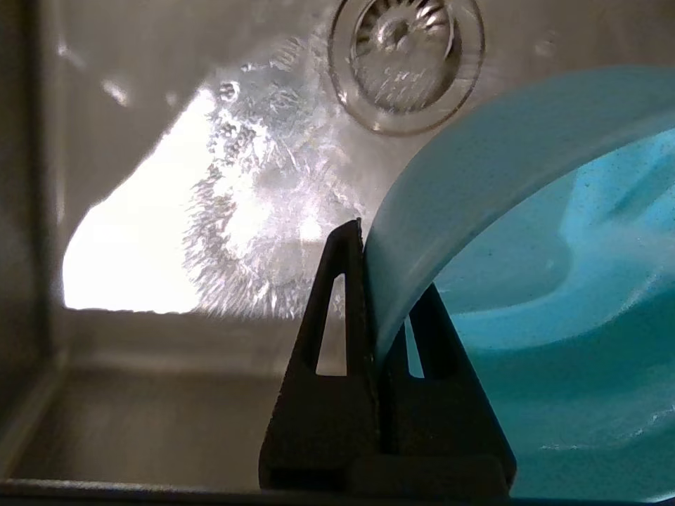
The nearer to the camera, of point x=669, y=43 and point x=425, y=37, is point x=425, y=37.
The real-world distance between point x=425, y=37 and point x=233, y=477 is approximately 0.317 m.
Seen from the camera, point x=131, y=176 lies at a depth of 0.304 m.
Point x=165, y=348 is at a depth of 0.351 m.
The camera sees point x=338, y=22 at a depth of 0.297 m.
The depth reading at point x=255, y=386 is 0.358 m.
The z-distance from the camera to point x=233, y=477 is 0.285 m.
